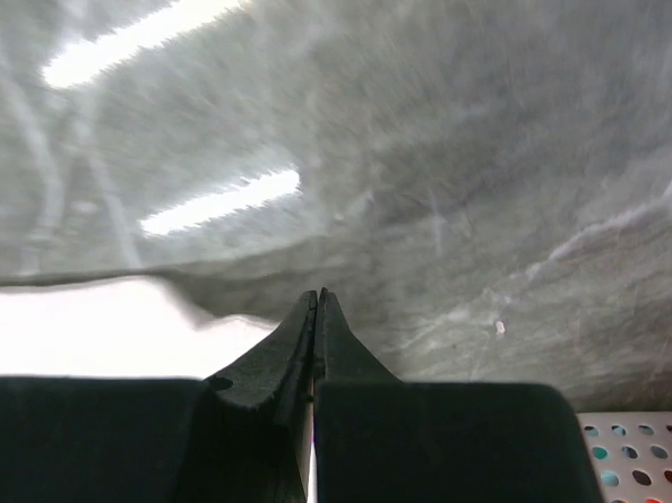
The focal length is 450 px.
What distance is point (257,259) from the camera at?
Approx. 0.179 m
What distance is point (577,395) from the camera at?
Approx. 0.210 m
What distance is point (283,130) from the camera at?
Approx. 0.149 m
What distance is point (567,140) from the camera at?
Approx. 0.143 m
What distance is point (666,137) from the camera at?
Approx. 0.140 m
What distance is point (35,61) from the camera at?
Approx. 0.142 m
